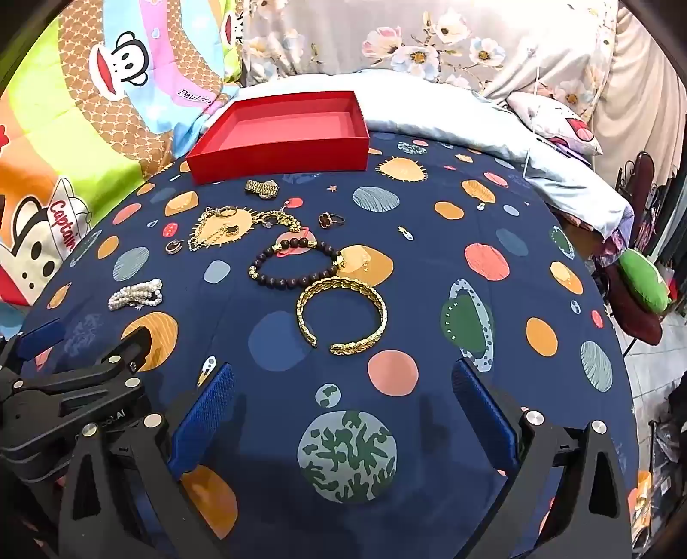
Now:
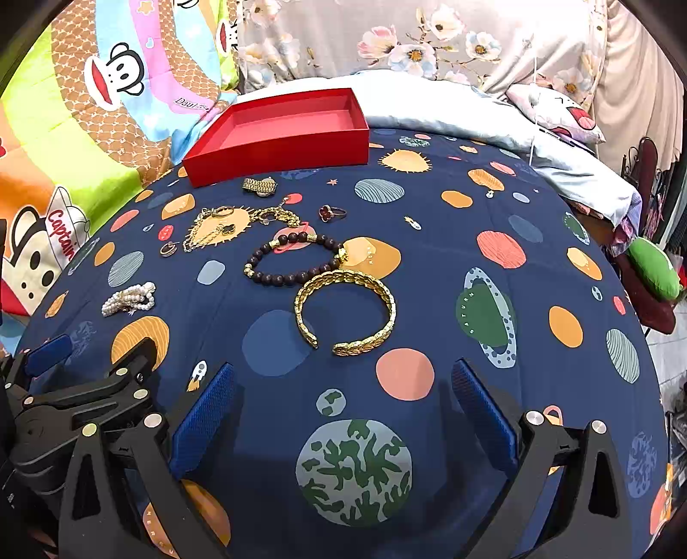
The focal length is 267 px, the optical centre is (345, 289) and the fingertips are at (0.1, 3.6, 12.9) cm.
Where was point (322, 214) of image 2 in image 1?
[322, 221]
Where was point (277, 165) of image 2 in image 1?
[279, 168]
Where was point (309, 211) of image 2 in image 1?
[309, 216]
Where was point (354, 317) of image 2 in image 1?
[349, 321]
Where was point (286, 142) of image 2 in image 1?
[288, 146]
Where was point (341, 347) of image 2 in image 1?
[338, 347]
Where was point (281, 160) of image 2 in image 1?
[283, 163]
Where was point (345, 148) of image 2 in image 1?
[345, 155]
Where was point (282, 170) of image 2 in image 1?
[284, 173]
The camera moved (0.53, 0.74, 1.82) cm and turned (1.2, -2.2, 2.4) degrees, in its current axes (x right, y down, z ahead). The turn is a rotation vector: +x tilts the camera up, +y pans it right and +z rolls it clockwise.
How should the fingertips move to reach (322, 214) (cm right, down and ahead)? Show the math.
In image 1: (322, 221)
Lens distortion: small
With the camera's turn undone = (322, 221) rotated by (-1.2, 2.2, -2.4) degrees = (330, 228)
Shift in y = 228 - 214 = 14 px
Pixels from centre = 228 - 289 = -61 px
Depth = (focal length * move down - pixels from centre * move ahead) / shift = (267 * 0.74 - (-61) * 1.82) / 14 = (197.58 - (-111.02)) / 14 = 308.6 / 14 = 22.0 cm
Right of the camera ≈ -1.9 cm
Down from the camera ≈ -6.4 cm
Offset = (right, down, depth) - fingertips = (-1.9, -6.4, 22.0) - (0.1, 3.6, 12.9) = (-2.0, -10.0, 9.1) cm
Between the fingers? no
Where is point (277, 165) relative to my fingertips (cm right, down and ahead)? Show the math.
In image 1: (279, 168)
Lens distortion: too large to triangulate
Depth ≈ 28.5 cm
Right of the camera ≈ -8.0 cm
Down from the camera ≈ -14.7 cm
Offset = (right, down, depth) - fingertips = (-8.0, -14.7, 28.5) - (0.1, 3.6, 12.9) = (-8.1, -18.3, 15.6) cm
Between the fingers? no
